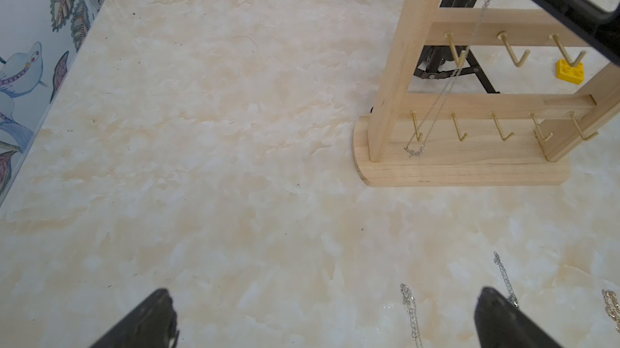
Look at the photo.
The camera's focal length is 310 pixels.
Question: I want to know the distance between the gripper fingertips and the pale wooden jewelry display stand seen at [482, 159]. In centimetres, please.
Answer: About 31.7 centimetres.

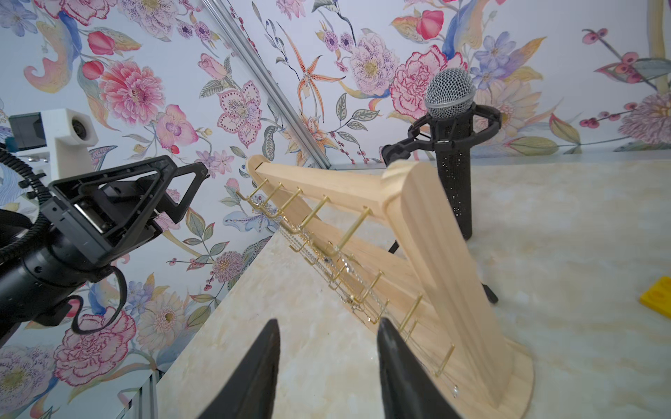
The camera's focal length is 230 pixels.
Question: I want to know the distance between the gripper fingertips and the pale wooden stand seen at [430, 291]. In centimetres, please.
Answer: About 6.4 centimetres.

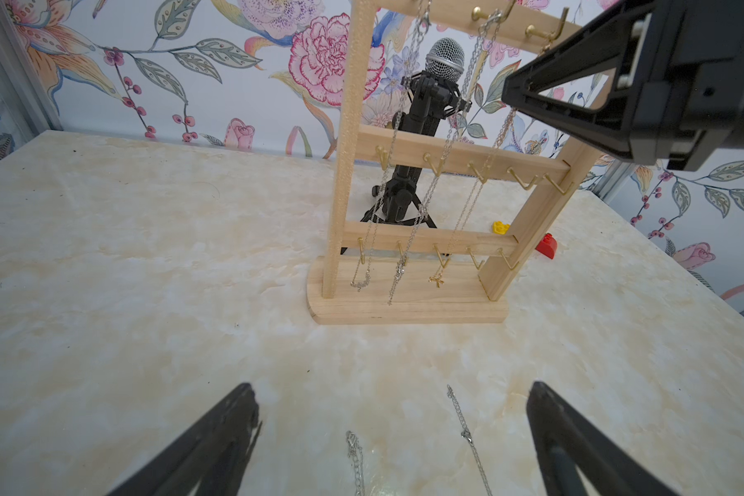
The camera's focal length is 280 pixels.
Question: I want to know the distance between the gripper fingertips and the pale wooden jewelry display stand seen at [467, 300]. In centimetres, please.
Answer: About 26.3 centimetres.

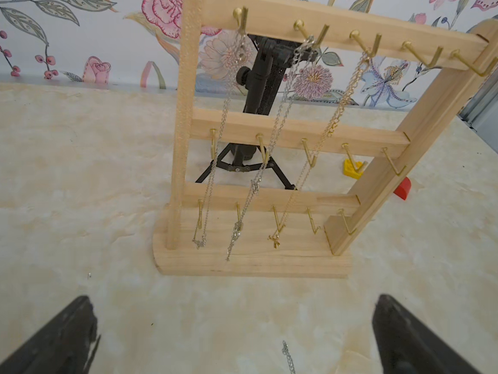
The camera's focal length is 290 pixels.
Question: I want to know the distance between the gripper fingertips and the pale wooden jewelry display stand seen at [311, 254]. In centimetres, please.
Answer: About 28.8 centimetres.

